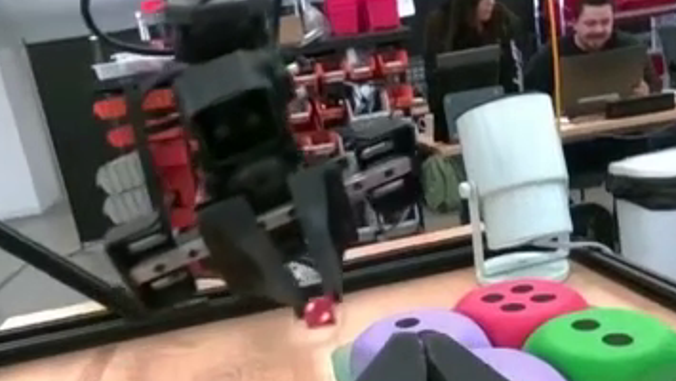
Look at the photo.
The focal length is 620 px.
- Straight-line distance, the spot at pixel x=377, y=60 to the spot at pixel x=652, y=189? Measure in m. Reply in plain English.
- From the spot at pixel x=377, y=60 to the spot at pixel x=652, y=189 it is 1.09 m.
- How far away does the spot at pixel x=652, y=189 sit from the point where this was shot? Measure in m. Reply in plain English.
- The distance between the camera and the spot at pixel x=652, y=189 comes out to 2.17 m.
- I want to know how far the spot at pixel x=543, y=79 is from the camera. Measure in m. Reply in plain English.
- The spot at pixel x=543, y=79 has a depth from the camera of 2.43 m.
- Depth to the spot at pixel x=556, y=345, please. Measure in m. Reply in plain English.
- The camera is separated from the spot at pixel x=556, y=345 by 0.34 m.
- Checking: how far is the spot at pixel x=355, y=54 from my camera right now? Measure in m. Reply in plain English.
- Looking through the camera, the spot at pixel x=355, y=54 is about 2.34 m away.
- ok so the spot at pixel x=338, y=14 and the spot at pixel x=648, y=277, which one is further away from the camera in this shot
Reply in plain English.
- Between the spot at pixel x=338, y=14 and the spot at pixel x=648, y=277, the more distant from the lens is the spot at pixel x=338, y=14.
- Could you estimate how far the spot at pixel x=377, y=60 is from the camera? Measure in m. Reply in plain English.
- The spot at pixel x=377, y=60 is at a depth of 2.34 m.
